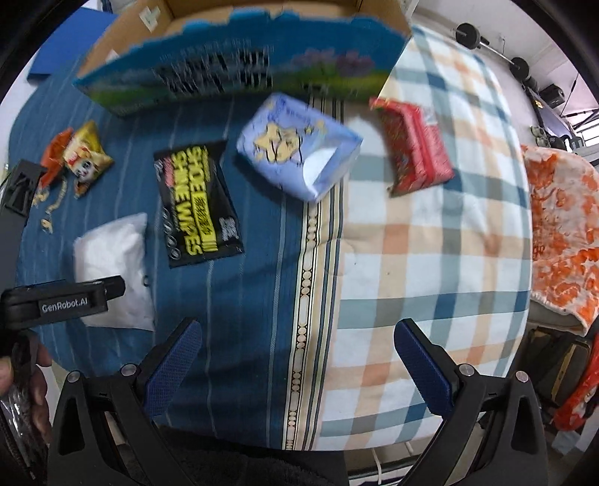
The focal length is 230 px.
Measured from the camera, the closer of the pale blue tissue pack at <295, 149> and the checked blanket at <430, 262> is the pale blue tissue pack.
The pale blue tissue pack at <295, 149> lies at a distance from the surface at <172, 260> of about 141 millimetres.
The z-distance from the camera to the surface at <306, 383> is 187 millimetres.
